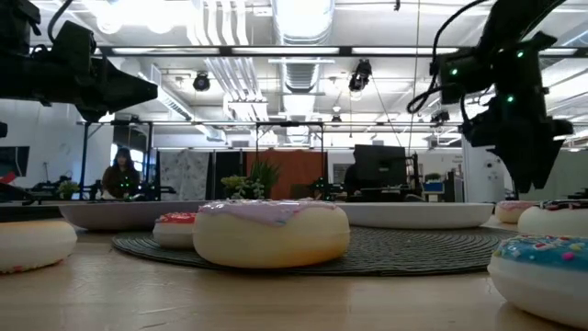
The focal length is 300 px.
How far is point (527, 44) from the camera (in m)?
0.412
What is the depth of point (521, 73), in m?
0.413
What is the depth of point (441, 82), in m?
0.450
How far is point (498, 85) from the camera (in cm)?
43.8
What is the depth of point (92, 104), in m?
0.445
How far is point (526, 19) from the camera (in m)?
0.413
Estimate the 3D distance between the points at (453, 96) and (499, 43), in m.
0.100
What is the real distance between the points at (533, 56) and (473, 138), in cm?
14.1
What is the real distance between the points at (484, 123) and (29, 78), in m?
0.630
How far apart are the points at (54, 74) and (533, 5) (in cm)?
64.8
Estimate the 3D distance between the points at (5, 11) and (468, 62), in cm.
62.2
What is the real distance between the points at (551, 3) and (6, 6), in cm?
71.6
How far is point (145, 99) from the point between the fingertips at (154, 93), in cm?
1.8
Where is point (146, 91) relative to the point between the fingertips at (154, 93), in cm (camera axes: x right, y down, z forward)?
-0.3, 0.2, -2.0
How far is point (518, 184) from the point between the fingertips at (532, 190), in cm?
3.3
